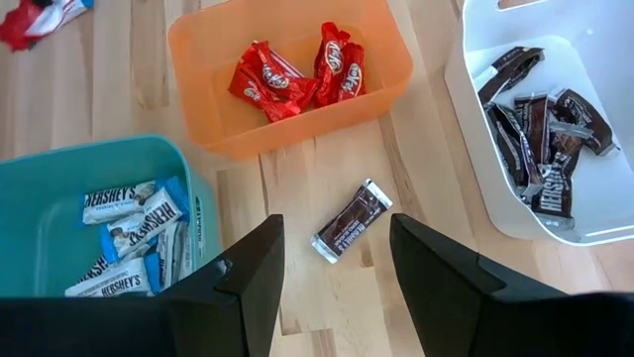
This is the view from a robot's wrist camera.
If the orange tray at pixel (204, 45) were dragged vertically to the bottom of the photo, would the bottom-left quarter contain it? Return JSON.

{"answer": "yes"}

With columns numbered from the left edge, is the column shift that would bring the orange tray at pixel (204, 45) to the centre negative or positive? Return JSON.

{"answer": "positive"}

